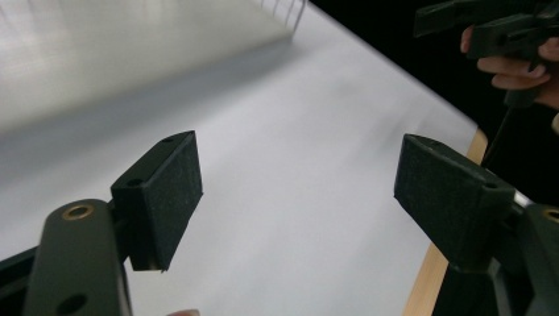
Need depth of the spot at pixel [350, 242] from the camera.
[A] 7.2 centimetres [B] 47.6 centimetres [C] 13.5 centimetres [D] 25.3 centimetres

[D] 25.3 centimetres

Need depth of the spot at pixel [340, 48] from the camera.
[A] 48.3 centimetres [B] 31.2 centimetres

[A] 48.3 centimetres

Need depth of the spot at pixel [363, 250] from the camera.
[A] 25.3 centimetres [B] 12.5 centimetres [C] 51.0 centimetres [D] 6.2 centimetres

[A] 25.3 centimetres

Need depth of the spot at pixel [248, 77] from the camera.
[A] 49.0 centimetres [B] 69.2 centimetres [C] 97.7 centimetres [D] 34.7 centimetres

[D] 34.7 centimetres

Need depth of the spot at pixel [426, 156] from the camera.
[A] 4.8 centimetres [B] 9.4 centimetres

[B] 9.4 centimetres

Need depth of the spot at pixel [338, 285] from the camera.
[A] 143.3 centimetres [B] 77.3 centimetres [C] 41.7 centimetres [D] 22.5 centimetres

[D] 22.5 centimetres

